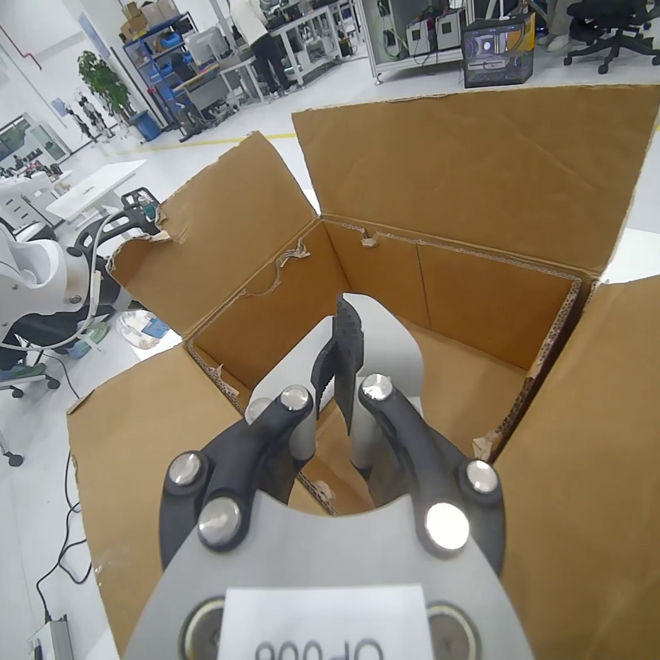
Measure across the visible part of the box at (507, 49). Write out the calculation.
True span ~ 52.8 cm
Edge pixels: (462, 53), (533, 47)
Span in the image = sqrt((533 - 462)**2 + (53 - 47)**2) = 71 px
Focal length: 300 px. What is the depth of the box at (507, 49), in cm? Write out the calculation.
Depth = focal length * true span / span in the image = 300 * 52.8 / 71 = 223.1 cm
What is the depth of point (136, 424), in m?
0.238
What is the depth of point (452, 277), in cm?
30.5
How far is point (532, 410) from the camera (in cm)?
16.9
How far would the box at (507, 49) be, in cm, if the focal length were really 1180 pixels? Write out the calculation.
Depth = focal length * true span / span in the image = 1180 * 52.8 / 71 = 877.5 cm
